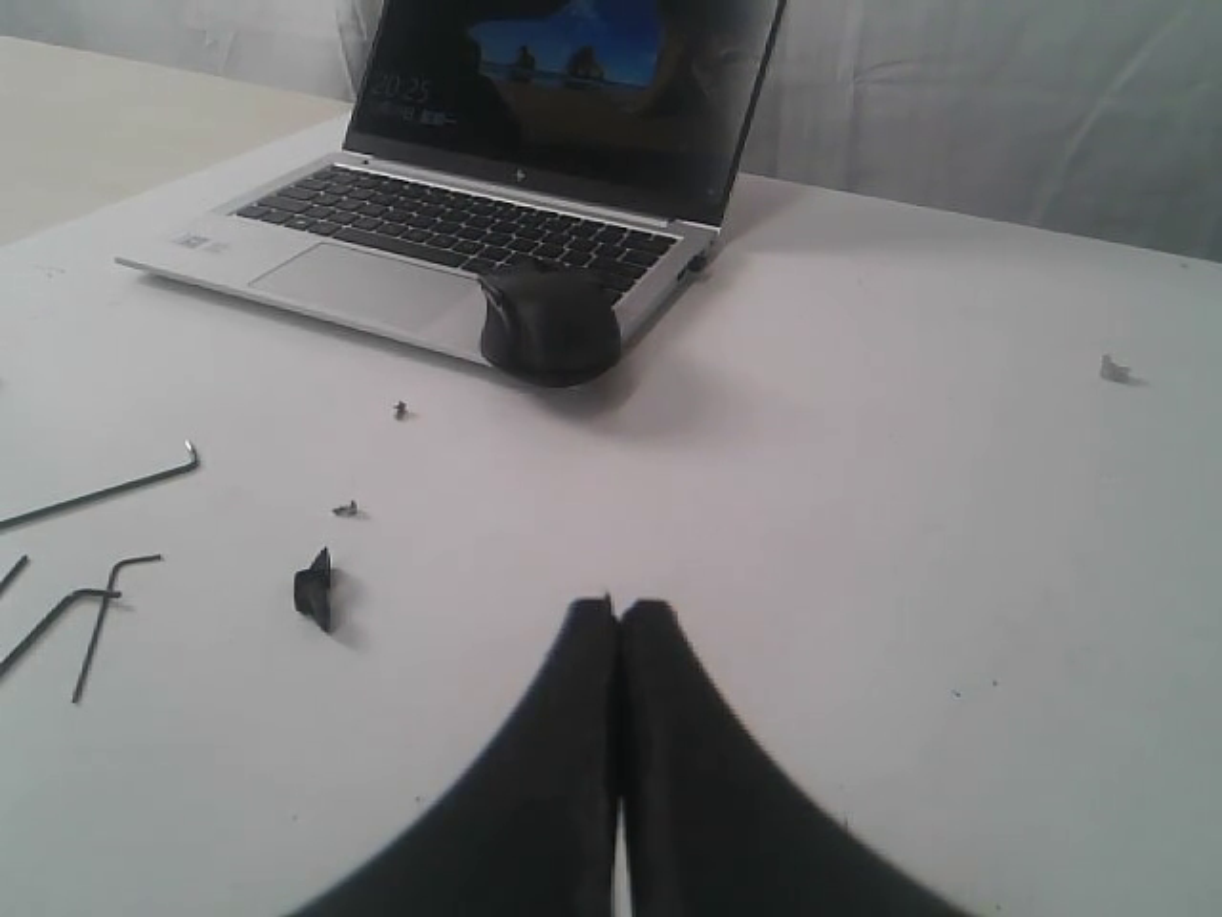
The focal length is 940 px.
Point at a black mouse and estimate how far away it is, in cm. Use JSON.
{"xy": [554, 335], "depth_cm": 44.8}
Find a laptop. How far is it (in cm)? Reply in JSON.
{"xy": [562, 134], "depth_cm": 65.6}
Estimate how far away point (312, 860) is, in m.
0.270
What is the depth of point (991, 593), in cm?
37.1
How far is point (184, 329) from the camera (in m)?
0.513
